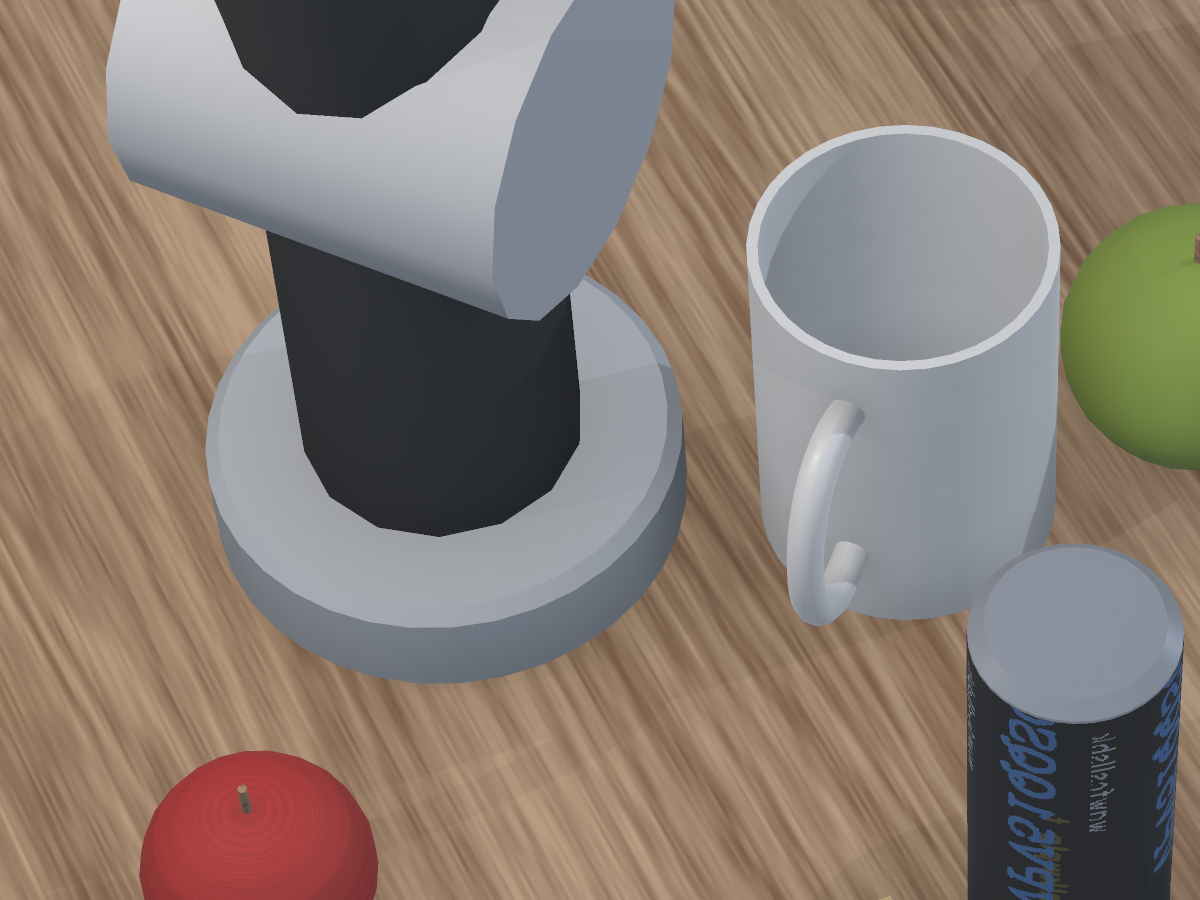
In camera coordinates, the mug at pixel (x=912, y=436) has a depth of 1.4 metres.
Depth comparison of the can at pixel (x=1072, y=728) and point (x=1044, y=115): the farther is point (x=1044, y=115).
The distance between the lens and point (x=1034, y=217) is 1.4 metres.
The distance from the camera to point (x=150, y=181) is 1.3 metres.
